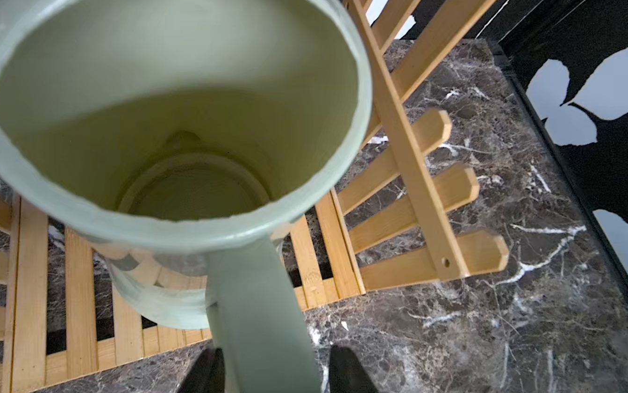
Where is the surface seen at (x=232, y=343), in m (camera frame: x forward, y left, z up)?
(0.078, 0.021, -0.034)

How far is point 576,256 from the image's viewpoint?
0.434 metres

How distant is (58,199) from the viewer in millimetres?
63

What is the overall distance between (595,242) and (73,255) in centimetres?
61.8

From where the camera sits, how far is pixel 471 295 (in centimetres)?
36.7

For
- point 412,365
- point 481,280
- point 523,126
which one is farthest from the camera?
point 523,126

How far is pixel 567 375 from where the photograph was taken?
37.0 cm

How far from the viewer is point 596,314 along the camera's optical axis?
16.23 inches

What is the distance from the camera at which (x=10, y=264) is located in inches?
8.39

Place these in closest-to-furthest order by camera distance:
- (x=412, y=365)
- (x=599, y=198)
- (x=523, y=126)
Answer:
(x=412, y=365) < (x=523, y=126) < (x=599, y=198)

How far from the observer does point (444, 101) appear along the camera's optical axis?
18.08 inches

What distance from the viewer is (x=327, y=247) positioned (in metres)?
0.306

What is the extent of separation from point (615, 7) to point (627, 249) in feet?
1.036

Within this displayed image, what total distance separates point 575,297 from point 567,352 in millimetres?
65

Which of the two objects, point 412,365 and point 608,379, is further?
point 608,379

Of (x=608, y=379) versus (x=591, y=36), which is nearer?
(x=608, y=379)

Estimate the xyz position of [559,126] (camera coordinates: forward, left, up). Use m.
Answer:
(0.560, -0.393, 0.109)

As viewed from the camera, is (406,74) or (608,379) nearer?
(406,74)

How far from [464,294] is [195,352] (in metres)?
0.280

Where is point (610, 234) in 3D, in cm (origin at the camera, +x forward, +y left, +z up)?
(52.5, -43.3, -5.1)

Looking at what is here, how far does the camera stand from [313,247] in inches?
11.86

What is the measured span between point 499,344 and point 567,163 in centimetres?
35.1

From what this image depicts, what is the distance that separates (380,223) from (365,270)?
5.5 centimetres
